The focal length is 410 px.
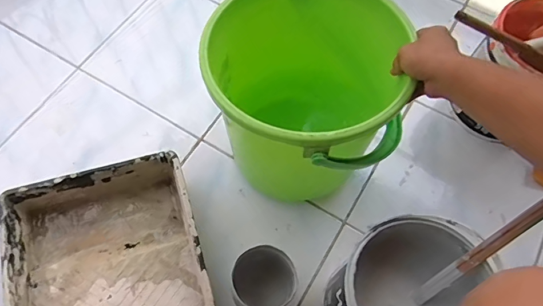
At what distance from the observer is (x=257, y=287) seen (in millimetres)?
609

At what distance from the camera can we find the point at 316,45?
675mm

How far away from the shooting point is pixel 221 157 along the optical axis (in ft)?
2.434

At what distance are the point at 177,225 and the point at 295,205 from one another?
20.9 centimetres

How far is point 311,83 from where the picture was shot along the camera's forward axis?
28.32 inches

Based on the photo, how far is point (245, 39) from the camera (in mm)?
706

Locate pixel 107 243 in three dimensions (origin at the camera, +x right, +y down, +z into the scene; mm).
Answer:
(-269, 148, 640)

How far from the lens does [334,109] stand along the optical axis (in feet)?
2.391

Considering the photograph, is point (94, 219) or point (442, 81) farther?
point (94, 219)

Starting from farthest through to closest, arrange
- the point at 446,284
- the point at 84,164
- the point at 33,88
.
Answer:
1. the point at 33,88
2. the point at 84,164
3. the point at 446,284

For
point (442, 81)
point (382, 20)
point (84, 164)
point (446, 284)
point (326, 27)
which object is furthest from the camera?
point (84, 164)

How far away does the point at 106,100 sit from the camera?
2.569ft

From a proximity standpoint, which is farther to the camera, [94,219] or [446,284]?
[94,219]

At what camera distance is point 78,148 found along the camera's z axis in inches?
29.21

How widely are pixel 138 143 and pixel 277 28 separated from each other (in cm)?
32.8

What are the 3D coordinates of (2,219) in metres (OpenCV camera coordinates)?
(-0.410, 0.102, 0.587)

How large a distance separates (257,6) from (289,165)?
0.266 metres

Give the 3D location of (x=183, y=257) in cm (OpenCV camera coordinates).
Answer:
(-13.8, 16.4, 62.0)

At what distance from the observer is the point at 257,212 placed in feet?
2.321

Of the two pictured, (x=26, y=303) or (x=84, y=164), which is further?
(x=84, y=164)

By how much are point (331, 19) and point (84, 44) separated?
1.065 meters

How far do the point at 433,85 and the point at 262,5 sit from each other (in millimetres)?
311

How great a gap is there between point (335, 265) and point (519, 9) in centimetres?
53.8
